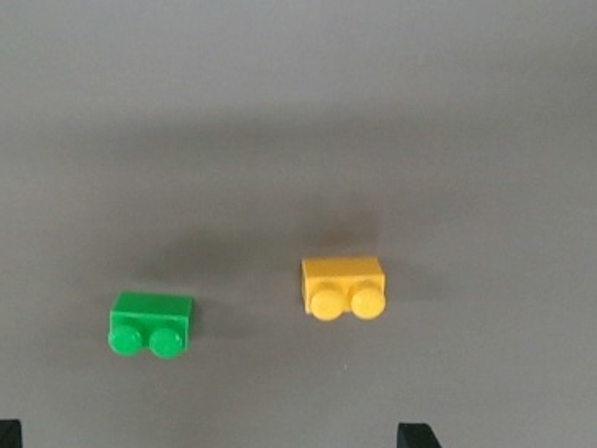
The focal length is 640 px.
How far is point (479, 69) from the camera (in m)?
0.48
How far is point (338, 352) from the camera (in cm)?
55.8
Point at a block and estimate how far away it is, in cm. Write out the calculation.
Pixel: (337, 284)
Edge pixels: (302, 290), (384, 287)
Span in the image = sqrt((384 - 302)**2 + (290 - 287)**2) = 82 px
True span ~ 6.4 cm
Depth = focal length * true span / span in the image = 640 * 6.4 / 82 = 50.0 cm
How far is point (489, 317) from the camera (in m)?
0.55
